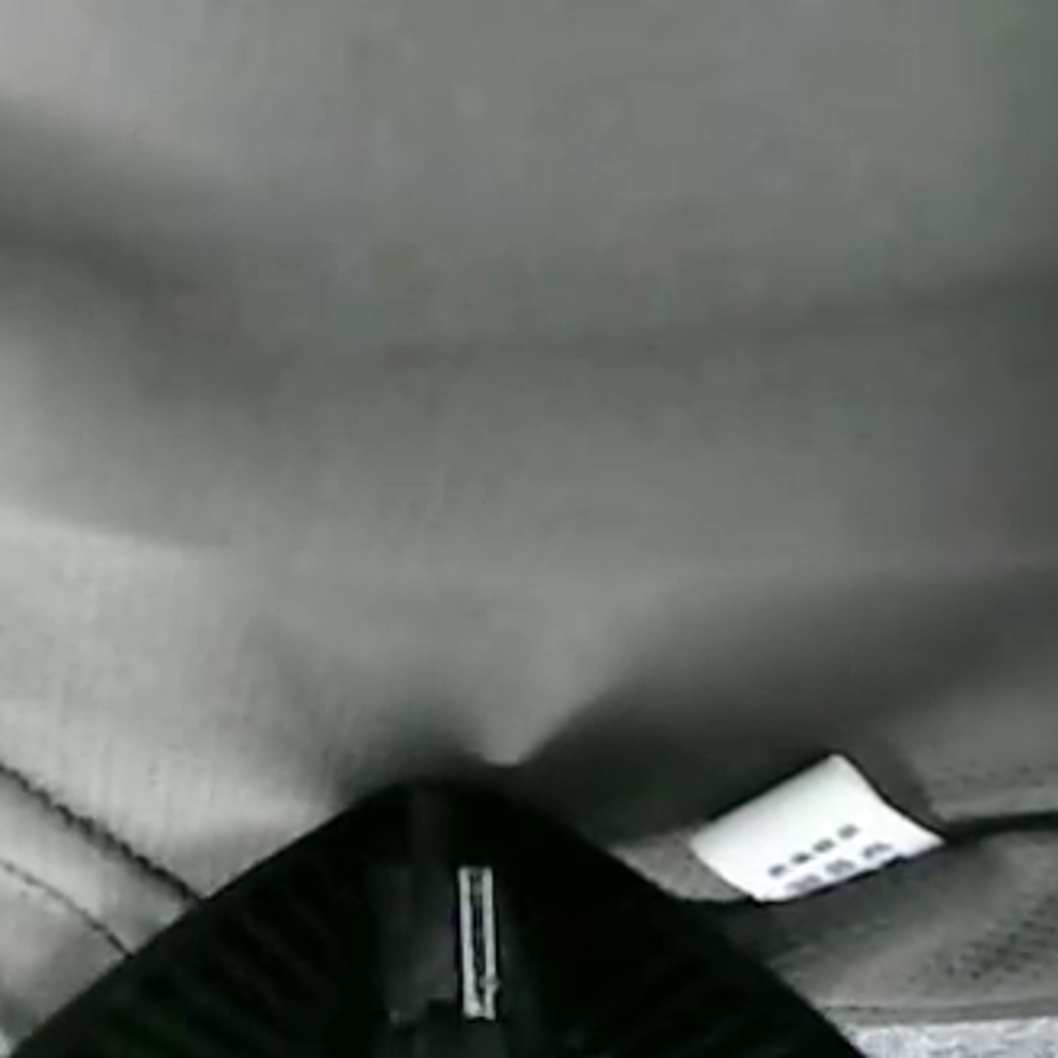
**Question:** Looking at the small white label, how wide is it? (in centimeters) Reply in plain English.
**Answer:** About 2.0 centimeters, judging by the image.

**Question:** What is the distance between the camera and the small white label? (in centimeters) Reply in plain English.
**Answer:** Roughly 14.5 centimeters.

